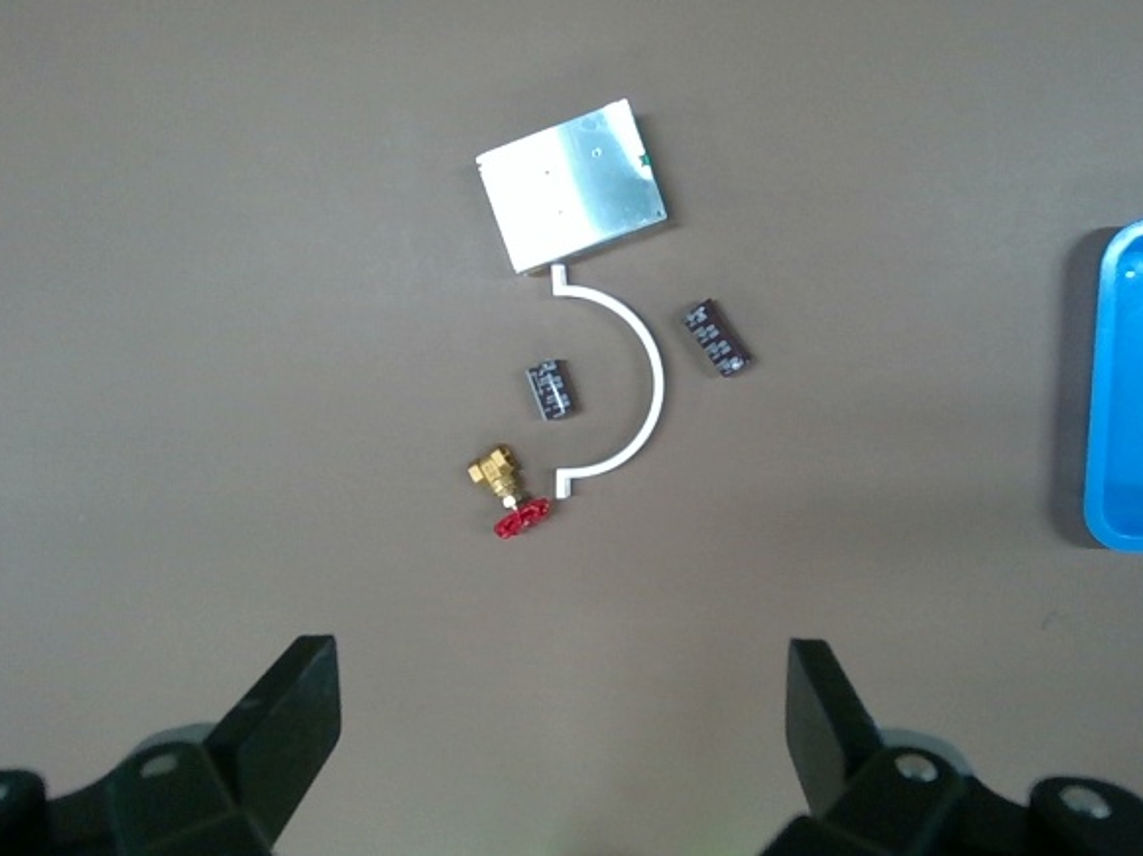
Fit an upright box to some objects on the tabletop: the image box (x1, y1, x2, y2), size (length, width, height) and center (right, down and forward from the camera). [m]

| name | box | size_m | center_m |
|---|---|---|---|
| brass valve | [468, 445, 527, 510] | [0.051, 0.039, 0.022] | [-0.058, 0.041, 0.670] |

